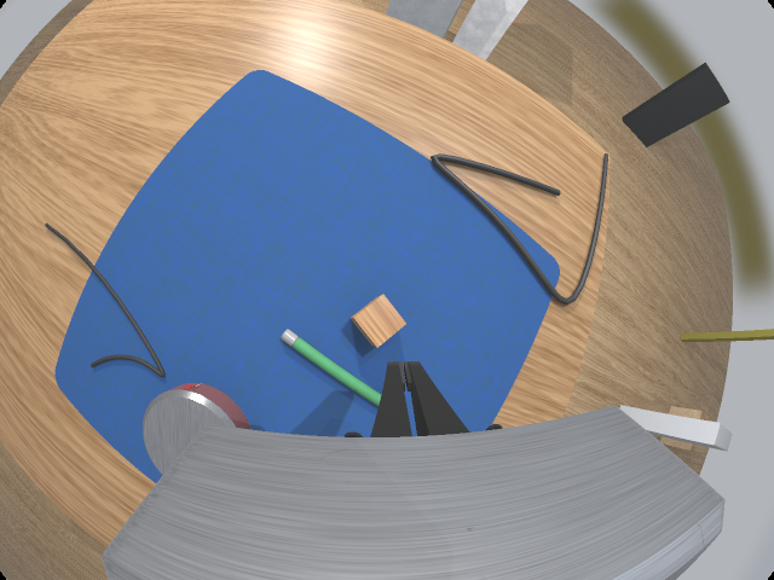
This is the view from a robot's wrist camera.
Q: What is the up/down distance the TCP must travel in the tool frame to align with the block located at (379, 320) in cm?
A: up 0.6 centimeters
Q: quick check: the block located at (379, 320) left or right of the tool tip
[A] right
[B] left
A: B
Q: Which way to the pen located at (330, 367) from the tool tip, left or right?
[A] right
[B] left
A: B
Q: Where does the can located at (185, 419) sit laterally compared with the fingertips?
[A] left 14.3 centimeters
[B] right 14.3 centimeters
A: A
Q: Can you tell me the distance from the gripper's fingers to the surface at (145, 69)?
[A] 60.6 centimeters
[B] 42.3 centimeters
A: B
Q: How far forward, along the gripper's axis, is the block located at (379, 320) from the tips of the jaws?
[A] 12.0 centimeters
[B] 6.0 centimeters
A: B
